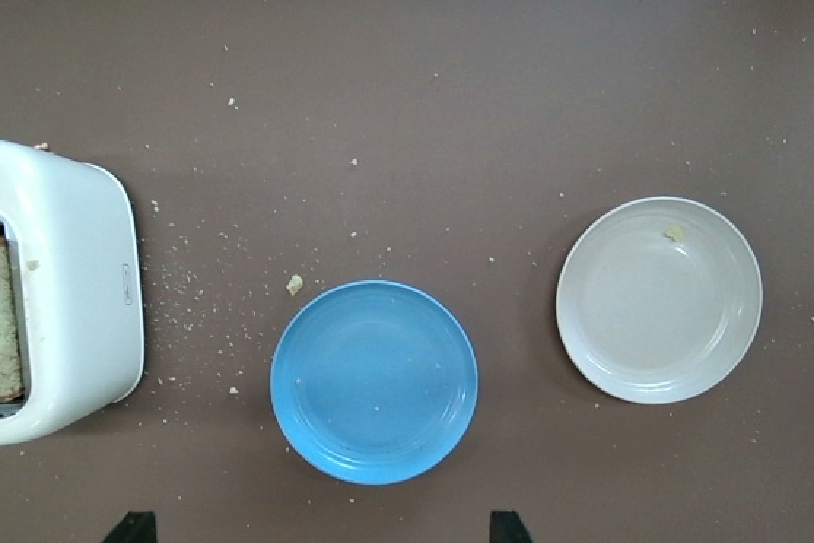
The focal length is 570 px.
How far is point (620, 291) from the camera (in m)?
0.546
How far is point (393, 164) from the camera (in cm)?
54.4
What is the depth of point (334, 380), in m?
0.557
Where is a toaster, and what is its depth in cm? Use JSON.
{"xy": [61, 212], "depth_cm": 41.2}
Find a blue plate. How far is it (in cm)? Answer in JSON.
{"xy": [374, 368], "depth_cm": 55.6}
